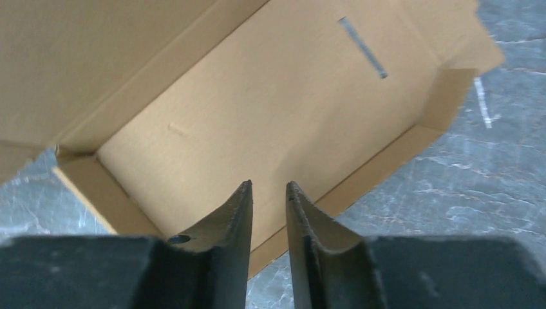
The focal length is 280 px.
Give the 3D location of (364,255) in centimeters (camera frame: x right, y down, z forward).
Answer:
(1.1, 1.2, 3.3)

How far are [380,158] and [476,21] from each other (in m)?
0.114

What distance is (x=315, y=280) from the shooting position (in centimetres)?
5.2

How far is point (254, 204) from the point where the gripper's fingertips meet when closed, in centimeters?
5.8

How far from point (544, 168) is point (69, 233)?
0.353 metres

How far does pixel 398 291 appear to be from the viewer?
30 millimetres

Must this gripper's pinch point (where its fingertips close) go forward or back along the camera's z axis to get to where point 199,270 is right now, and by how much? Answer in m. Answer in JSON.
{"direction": "back", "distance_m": 0.103}

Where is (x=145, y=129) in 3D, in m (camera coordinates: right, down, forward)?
(-0.088, -0.018, 0.193)

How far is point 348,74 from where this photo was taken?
19.2 centimetres

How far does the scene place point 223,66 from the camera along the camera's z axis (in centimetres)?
18.9

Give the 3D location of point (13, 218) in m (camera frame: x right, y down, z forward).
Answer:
(-0.186, 0.046, 0.199)

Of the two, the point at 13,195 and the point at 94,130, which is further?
the point at 13,195

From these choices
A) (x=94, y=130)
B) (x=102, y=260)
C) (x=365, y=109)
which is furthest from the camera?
(x=365, y=109)

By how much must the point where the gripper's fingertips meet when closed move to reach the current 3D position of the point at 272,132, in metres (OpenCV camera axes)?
(0.002, -0.033, 0.046)

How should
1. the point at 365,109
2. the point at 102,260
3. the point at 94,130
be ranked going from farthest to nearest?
the point at 365,109 → the point at 94,130 → the point at 102,260

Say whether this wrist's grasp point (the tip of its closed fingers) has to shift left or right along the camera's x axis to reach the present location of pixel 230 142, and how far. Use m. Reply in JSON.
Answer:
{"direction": "left", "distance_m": 0.028}

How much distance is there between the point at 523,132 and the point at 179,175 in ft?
0.824

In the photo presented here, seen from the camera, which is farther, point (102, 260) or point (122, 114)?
point (122, 114)

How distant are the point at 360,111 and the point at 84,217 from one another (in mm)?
213

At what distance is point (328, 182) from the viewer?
7.96 inches

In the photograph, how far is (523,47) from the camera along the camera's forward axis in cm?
19.3

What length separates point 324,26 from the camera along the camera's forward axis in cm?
18.7

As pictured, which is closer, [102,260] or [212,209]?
[102,260]

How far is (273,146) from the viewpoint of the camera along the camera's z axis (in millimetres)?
197

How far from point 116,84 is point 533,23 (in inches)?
10.76

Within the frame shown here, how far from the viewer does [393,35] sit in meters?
0.189
